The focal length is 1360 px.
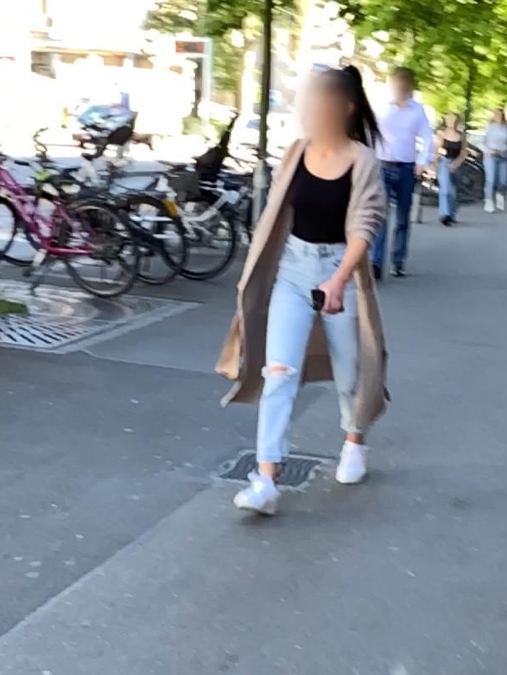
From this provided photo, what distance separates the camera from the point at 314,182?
485cm

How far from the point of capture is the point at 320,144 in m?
4.80

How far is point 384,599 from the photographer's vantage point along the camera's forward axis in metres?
3.98

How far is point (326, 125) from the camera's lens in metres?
4.79

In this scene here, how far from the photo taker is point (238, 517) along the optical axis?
4.80 meters

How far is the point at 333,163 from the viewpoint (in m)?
4.81
